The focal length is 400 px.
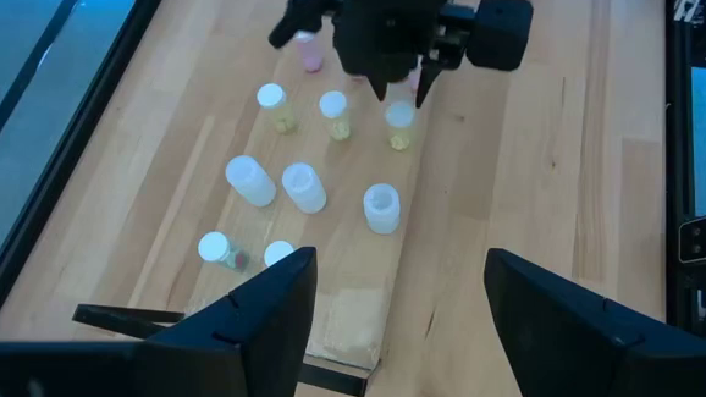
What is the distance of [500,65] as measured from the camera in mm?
279

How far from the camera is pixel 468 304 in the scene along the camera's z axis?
41.3 centimetres

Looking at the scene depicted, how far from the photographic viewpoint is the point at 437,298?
1.372 ft

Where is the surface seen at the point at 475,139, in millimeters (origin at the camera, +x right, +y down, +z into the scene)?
(150, -72, 479)

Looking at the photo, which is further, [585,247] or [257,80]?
[257,80]

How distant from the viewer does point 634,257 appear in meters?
0.415

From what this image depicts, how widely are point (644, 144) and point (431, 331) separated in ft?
1.111

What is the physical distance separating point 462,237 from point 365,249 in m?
0.116

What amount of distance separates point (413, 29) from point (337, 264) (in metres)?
0.235

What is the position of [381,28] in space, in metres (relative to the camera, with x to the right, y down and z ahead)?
(0.018, -0.107, 0.249)

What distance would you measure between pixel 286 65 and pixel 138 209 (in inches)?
9.98

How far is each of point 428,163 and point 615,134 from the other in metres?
0.229

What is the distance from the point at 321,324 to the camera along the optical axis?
37.9cm

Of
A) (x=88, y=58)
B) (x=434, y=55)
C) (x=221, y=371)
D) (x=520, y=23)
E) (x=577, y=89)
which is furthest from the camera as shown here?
(x=88, y=58)

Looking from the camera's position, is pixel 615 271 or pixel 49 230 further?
pixel 49 230

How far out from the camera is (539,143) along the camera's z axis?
0.469 m

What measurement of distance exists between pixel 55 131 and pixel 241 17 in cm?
132.3

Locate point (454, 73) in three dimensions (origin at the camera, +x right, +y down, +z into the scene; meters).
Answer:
(0.134, -0.163, 0.514)

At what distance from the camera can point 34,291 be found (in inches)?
18.33

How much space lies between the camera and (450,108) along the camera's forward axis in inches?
19.57

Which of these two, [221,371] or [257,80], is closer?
[221,371]

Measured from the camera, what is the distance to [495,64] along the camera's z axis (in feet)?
0.922

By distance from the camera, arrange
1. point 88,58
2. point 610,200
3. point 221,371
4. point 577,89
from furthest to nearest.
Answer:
point 88,58
point 577,89
point 610,200
point 221,371
